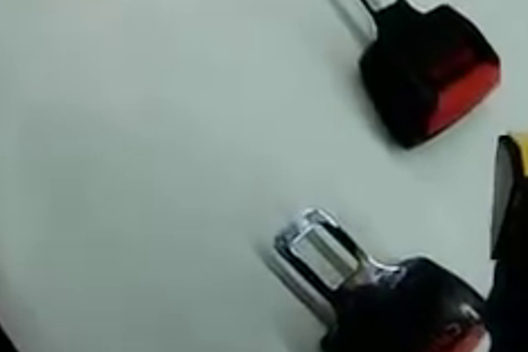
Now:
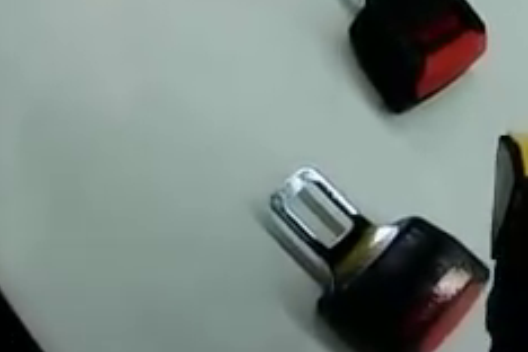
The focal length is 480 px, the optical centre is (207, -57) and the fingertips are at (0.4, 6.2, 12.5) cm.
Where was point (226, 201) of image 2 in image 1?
[229, 232]
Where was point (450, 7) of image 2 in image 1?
[464, 40]
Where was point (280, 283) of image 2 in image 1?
[283, 319]
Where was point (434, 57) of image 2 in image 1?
[446, 92]
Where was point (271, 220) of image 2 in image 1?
[276, 260]
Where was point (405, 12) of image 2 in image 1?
[417, 45]
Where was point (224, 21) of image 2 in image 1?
[230, 50]
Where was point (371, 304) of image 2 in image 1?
[375, 343]
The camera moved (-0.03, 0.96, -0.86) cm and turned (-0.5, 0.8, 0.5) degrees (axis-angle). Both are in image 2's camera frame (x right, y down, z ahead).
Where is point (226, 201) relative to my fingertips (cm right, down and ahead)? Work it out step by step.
Match in image 1: (229, 232)
Lens distortion: too large to triangulate
Depth by eye ≈ 16.0 cm
Right of the camera ≈ 0.7 cm
Down from the camera ≈ 9.6 cm
From the fingertips = (right, down, depth) − fingertips = (0.7, 9.6, 16.0) − (0.4, 6.2, 12.5) = (0.3, 3.4, 3.5) cm
Is that point where the fingertips would close? no
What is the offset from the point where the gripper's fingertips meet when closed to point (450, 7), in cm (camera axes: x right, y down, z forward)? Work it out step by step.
Match in image 1: (464, 40)
Lens distortion: too large to triangulate
Depth by eye ≈ 19.5 cm
Right of the camera ≈ 10.9 cm
Down from the camera ≈ 2.9 cm
From the fingertips = (right, down, depth) − fingertips = (10.9, 2.9, 19.5) − (0.4, 6.2, 12.5) = (10.5, -3.3, 7.0) cm
Is that point where the fingertips would close? no
